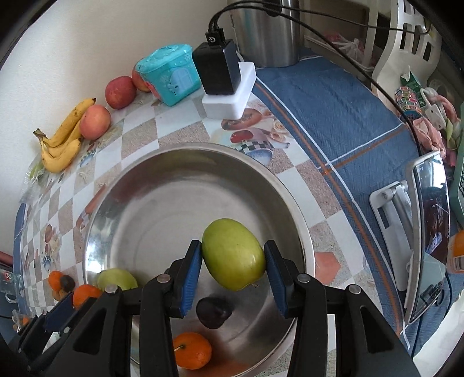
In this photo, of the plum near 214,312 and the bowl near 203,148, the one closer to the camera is the plum.
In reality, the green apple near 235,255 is 0.038 m wide.
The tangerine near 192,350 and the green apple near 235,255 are 0.091 m apart.
